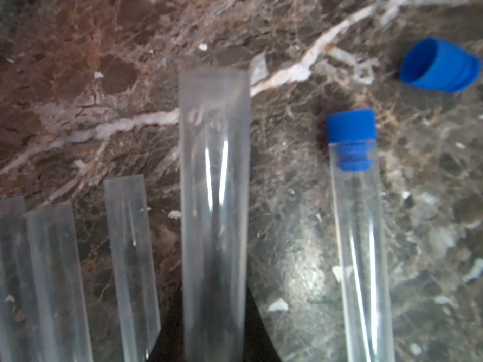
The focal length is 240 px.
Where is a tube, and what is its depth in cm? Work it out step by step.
Location: (361, 256)
Endpoints: (338, 241), (383, 238)
Size in the image = sqrt((383 - 338)^2 + (241 - 238)^2) = 45 px
True size: about 1.8 cm
Distance = focal length * true size / size in the image = 240 * 1.8 / 45 = 9.6 cm
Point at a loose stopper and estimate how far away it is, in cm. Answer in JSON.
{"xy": [440, 64], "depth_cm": 8.1}
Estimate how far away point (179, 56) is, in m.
0.10
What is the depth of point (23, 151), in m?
0.10
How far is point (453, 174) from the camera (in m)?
0.09
